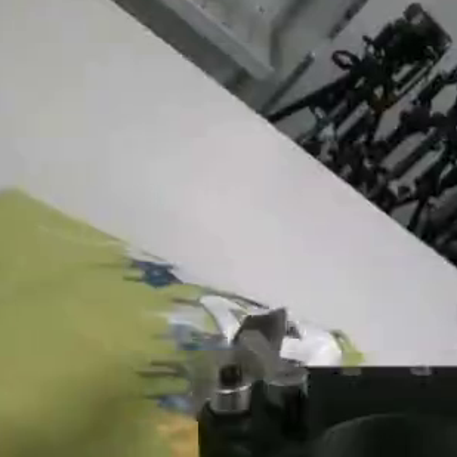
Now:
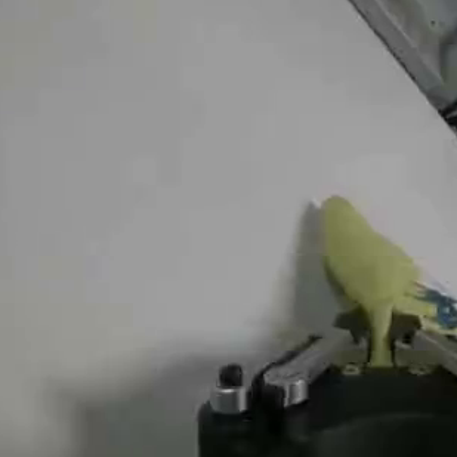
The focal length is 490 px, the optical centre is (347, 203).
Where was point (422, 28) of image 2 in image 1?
[248, 19]
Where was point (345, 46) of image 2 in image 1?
[108, 54]
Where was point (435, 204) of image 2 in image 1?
[228, 193]
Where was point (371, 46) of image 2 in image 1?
[151, 48]
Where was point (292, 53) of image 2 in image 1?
[21, 74]
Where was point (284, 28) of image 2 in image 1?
[11, 49]
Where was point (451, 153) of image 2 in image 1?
[259, 138]
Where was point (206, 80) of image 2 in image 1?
out of view
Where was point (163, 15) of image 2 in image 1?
out of view
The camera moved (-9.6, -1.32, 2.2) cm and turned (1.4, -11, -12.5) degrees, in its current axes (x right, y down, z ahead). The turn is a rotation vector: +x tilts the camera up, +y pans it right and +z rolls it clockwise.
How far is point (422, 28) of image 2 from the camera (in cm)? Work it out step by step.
In image 1: (248, 19)
Lens distortion: small
Corrected for the turn = (248, 19) rotated by (-1.4, 11, 12.5) degrees = (383, 28)
Shift in x = 383 - 422 = -39 px
Pixels from centre = 383 - 347 = 36 px
Depth = (focal length × move right - pixels from centre × move ahead) / shift = (490 × (-9.6) - 36 × 2.2) / (-39) = (-4704 - 79.2) / (-39) = -4783.2 / (-39) = 122.6 cm
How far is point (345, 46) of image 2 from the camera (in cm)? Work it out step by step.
In image 1: (108, 54)
Lens distortion: small
Corrected for the turn = (108, 54) rotated by (-1.4, 11, 12.5) degrees = (249, 41)
Shift in x = 249 - 345 = -96 px
Pixels from centre = 249 - 347 = -98 px
Depth = (focal length × move right - pixels from centre × move ahead) / shift = (490 × (-9.6) - (-98) × 2.2) / (-96) = (-4704 - (-215.6)) / (-96) = -4488.4 / (-96) = 46.8 cm
